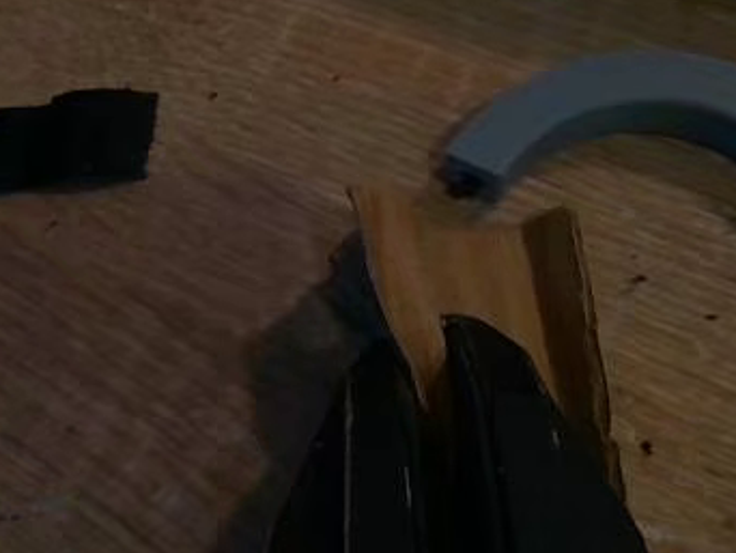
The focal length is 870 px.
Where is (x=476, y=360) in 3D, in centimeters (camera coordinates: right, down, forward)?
(1.2, 0.9, 9.7)

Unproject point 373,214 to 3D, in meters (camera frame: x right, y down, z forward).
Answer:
(0.001, -0.009, 0.128)

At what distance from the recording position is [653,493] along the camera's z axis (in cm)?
12.8

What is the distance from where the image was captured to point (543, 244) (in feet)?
0.407

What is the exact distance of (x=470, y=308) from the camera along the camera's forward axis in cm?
12.1

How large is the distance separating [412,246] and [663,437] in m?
0.046

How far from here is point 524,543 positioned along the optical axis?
0.074 m

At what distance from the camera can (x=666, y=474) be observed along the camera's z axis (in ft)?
0.419

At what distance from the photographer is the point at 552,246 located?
124 millimetres

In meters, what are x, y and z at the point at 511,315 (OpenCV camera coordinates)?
(0.020, 0.005, 0.122)

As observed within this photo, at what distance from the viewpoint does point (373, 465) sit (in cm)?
7.7

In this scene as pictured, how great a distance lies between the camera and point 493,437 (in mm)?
82

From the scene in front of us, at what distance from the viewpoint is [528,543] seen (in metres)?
0.074
